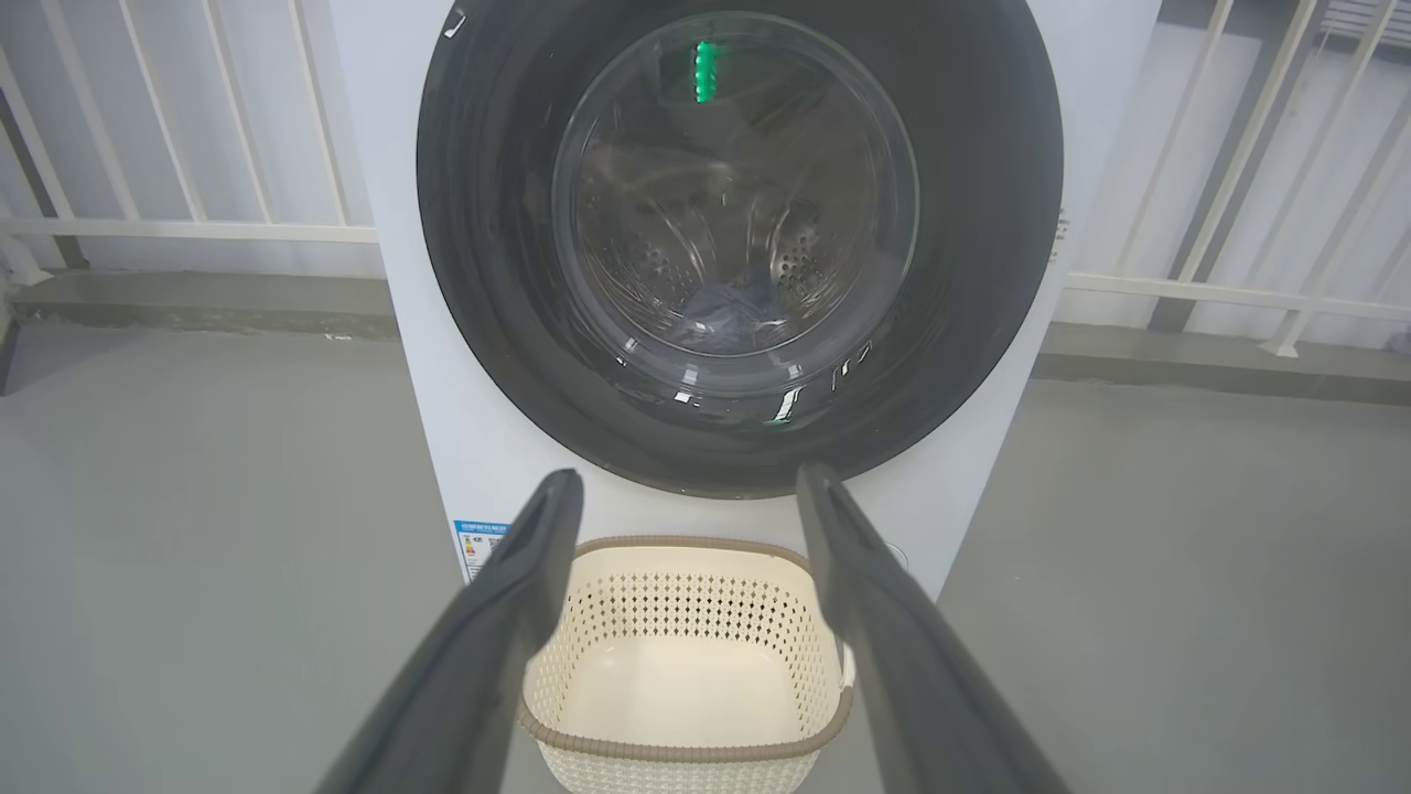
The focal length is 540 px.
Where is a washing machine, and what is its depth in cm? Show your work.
Location: (732, 205)
Opposite edges: (392, 298), (1056, 298)
Span in pixels = 1056 - 392 = 664 px
Physical span ≈ 57.1 cm
Depth = focal length * physical span / span in pixels = 540 * 57.1 / 664 = 46.4 cm
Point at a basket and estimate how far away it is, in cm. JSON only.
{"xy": [688, 682], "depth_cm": 57.4}
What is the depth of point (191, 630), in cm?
57.9
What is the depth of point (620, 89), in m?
0.39
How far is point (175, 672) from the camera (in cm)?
53.7
